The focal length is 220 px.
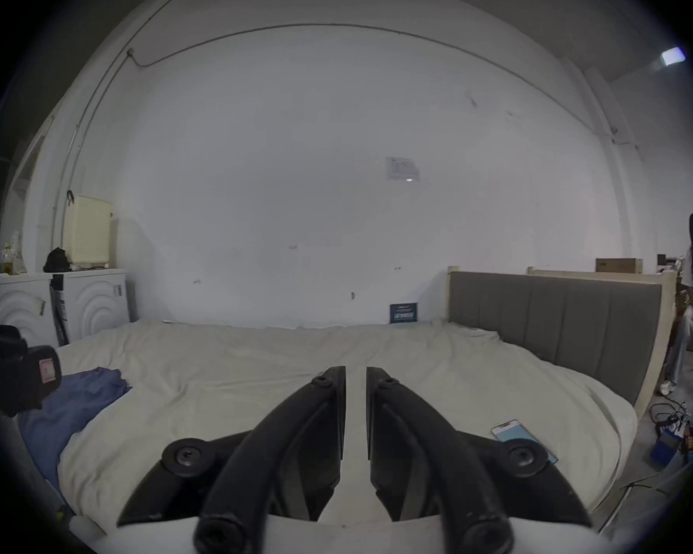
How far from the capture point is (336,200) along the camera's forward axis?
1.24 m

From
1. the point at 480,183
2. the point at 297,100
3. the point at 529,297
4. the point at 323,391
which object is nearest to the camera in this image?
the point at 323,391

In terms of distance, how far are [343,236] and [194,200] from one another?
3.311ft

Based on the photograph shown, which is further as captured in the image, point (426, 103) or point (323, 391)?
point (426, 103)

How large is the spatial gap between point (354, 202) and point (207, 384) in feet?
3.75

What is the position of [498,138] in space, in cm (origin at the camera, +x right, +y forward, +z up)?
(126.1, 131.3, 115.3)

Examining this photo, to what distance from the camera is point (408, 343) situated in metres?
0.88

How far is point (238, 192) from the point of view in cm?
119.0

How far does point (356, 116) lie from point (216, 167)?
3.222 ft

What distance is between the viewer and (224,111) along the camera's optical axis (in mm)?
1136

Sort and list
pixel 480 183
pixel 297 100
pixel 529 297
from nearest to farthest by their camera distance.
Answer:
pixel 529 297 → pixel 297 100 → pixel 480 183

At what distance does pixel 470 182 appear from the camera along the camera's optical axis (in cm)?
130.9

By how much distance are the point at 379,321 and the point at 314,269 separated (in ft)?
1.61

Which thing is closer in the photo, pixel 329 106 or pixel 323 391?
pixel 323 391

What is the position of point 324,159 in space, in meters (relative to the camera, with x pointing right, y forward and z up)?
(-0.136, 1.223, 0.719)

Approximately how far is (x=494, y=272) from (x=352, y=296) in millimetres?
1034

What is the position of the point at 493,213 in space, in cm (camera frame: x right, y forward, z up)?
(107.1, 133.5, 46.1)

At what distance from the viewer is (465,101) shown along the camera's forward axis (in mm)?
1272

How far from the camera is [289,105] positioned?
46.33 inches

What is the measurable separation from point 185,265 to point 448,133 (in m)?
2.02

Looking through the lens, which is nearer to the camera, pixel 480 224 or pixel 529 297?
pixel 529 297

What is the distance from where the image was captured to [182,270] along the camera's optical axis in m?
1.18

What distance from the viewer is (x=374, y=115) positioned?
1229mm
